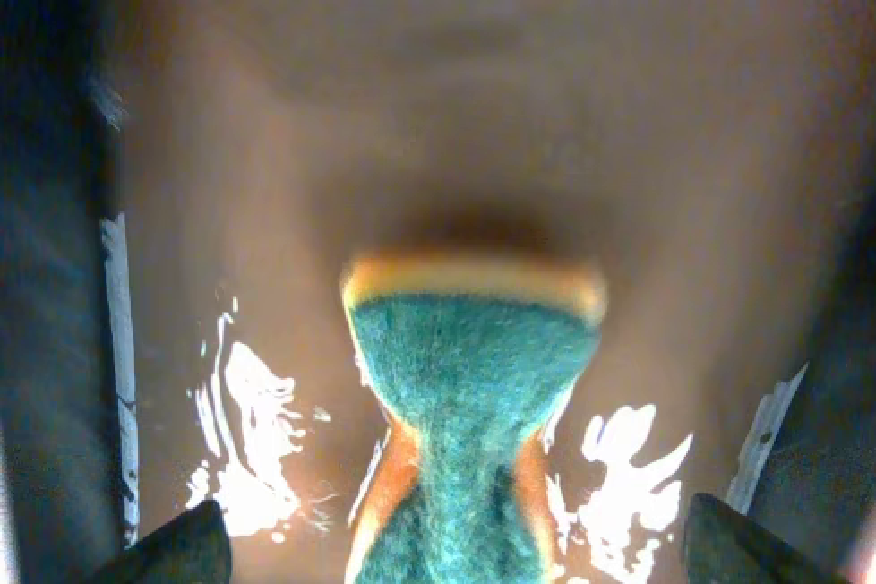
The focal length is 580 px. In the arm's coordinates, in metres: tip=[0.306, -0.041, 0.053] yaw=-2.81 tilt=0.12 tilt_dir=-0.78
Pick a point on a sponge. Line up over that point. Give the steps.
Sponge: at (472, 323)
Where the gripper would land: (463, 428)
Gap right in the image ≈ 0.002 m
Gap up in the image ≈ 0.025 m
Image right, in the arm's axes = (cos(yaw), sin(yaw)) = (cos(-2.81), sin(-2.81)) = (-0.946, -0.326)
Image up, in the arm's axes = (-sin(yaw), cos(yaw)) = (0.326, -0.946)
Move = gap right × image right + gap up × image up = 0.002 × (-0.946, -0.326) + 0.025 × (0.326, -0.946) = (0.006, -0.024) m
Goal = tip + move = (0.306, -0.041) + (0.006, -0.024) = (0.312, -0.065) m
Distance to move = √(0.006² + (-0.024)²) = 0.025 m
Lined up before the move (within 0.02 m)? 0.025 ≥ 0.02, so no
